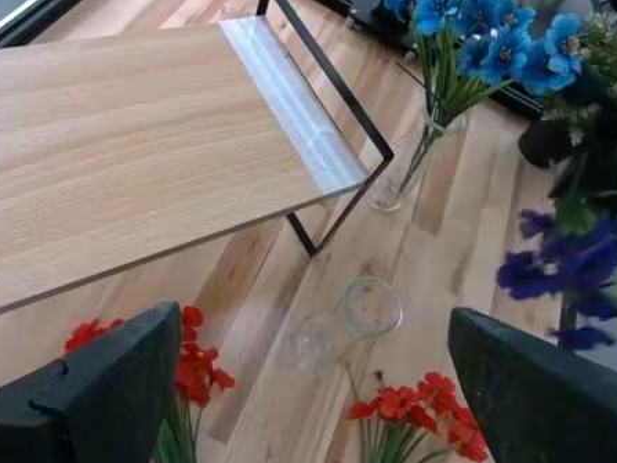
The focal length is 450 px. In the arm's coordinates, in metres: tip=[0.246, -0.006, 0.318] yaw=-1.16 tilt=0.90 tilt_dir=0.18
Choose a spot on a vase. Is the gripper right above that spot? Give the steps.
Vase: at (336, 328)
Going straight down, the gripper lands at: (191, 454)
Error right in the picture ≈ 0.137 m
Error up in the picture ≈ 0.124 m
Picture right, in the arm's axes = (cos(yaw), sin(yaw)) = (cos(-1.16), sin(-1.16)) = (0.399, -0.917)
Picture up, in the arm's axes = (-sin(yaw), cos(yaw)) = (0.917, 0.399)
Move = error right × picture right + error up × picture up = 0.137 × (0.399, -0.917) + 0.124 × (0.917, 0.399) = (0.168, -0.076) m
New position = tip + move = (0.246, -0.006) + (0.168, -0.076) = (0.414, -0.082) m
Length of the move = √(0.168² + (-0.076)²) = 0.184 m
Lined up (within 0.02 m)? 0.184 ≥ 0.02, so no
